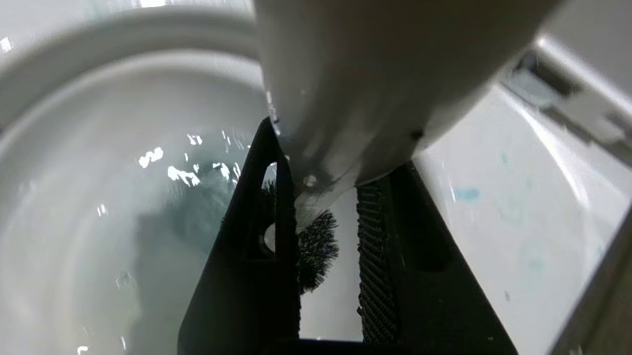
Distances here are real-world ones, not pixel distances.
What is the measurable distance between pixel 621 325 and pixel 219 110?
2.487ft

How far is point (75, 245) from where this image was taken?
34.4 cm

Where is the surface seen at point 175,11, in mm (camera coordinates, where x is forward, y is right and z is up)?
(240, -77, 91)

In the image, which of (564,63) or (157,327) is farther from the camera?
(157,327)

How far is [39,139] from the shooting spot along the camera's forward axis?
28.5cm

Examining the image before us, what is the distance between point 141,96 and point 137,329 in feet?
0.632

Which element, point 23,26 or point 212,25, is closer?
point 23,26

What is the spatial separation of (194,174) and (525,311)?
272 millimetres

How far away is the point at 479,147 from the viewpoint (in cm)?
27.8

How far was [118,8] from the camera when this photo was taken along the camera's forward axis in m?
0.229

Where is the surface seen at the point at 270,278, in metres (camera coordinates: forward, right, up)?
(0.082, -0.008, -0.018)

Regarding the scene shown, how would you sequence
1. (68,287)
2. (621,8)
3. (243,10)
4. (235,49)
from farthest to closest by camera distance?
1. (68,287)
2. (235,49)
3. (243,10)
4. (621,8)

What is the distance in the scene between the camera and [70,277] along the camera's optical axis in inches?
13.63

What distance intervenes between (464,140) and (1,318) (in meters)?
0.333

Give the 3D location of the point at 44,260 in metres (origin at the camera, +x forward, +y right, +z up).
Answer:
(0.331, -0.204, -0.062)

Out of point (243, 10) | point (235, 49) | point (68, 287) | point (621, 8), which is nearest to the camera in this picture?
point (621, 8)

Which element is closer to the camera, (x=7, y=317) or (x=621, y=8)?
(x=621, y=8)

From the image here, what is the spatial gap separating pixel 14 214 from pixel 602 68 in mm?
369

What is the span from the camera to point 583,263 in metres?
0.292

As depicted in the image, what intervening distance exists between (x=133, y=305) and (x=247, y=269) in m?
0.336

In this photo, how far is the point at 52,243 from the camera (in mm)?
332

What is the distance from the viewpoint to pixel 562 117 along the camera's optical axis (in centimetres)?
28.6

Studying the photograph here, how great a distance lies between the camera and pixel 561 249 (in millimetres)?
289
